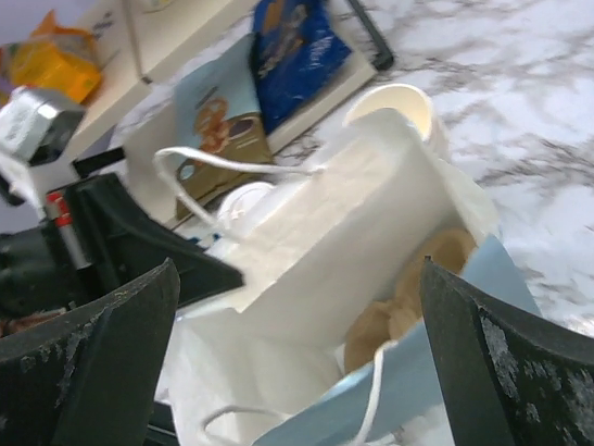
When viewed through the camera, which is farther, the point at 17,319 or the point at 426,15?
the point at 426,15

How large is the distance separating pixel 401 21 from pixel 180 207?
0.44 m

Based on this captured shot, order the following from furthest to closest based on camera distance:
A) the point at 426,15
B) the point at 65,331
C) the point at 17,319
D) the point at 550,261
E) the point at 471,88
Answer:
the point at 426,15, the point at 471,88, the point at 550,261, the point at 17,319, the point at 65,331

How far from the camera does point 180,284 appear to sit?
0.30 meters

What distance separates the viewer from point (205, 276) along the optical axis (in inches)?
11.96

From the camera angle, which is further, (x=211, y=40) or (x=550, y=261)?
(x=211, y=40)

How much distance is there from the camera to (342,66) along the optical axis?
0.60m

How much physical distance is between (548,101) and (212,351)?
0.45 meters

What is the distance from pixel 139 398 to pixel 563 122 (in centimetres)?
50.7

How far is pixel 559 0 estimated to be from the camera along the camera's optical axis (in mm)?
510

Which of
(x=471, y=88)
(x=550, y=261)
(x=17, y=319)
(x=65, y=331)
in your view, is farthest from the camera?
(x=471, y=88)

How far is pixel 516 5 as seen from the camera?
21.16 inches

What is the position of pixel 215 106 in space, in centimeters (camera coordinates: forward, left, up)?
(66.9, 12.7, 18.2)

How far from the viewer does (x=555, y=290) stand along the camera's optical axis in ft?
1.34

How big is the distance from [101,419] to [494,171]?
0.48m

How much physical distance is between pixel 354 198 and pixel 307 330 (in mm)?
137

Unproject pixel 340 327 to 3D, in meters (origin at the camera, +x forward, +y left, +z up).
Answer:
(0.398, -0.041, -0.098)

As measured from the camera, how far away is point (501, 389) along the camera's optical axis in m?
0.09

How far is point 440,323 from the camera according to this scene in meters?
0.13

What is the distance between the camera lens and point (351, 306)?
1.253 ft

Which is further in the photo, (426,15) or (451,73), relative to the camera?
(426,15)

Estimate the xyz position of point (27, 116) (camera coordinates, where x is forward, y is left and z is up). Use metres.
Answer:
(0.246, 0.153, 0.060)

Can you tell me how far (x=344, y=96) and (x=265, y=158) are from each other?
146mm
